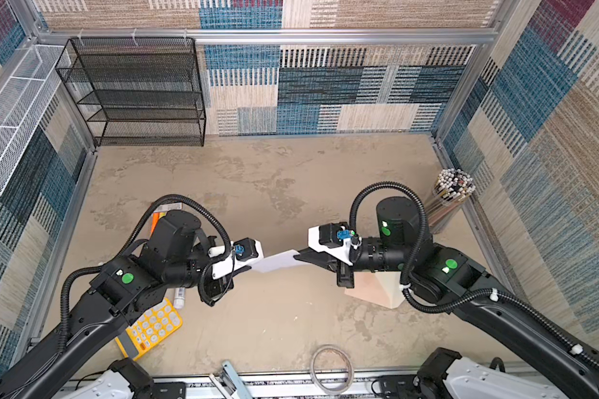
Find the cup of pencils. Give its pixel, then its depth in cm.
(453, 186), 86.2 cm
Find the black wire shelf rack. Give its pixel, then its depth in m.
(128, 90), 1.117 m
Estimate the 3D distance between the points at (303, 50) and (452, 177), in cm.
51.1
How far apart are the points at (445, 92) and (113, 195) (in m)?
1.072
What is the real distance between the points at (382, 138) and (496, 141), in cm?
33.1
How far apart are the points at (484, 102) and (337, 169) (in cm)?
44.8
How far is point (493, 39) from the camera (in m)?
0.940
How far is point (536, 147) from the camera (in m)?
0.845
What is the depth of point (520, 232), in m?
0.907
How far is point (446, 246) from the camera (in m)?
0.554
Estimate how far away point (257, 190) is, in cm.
108.7
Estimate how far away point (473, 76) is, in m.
1.062
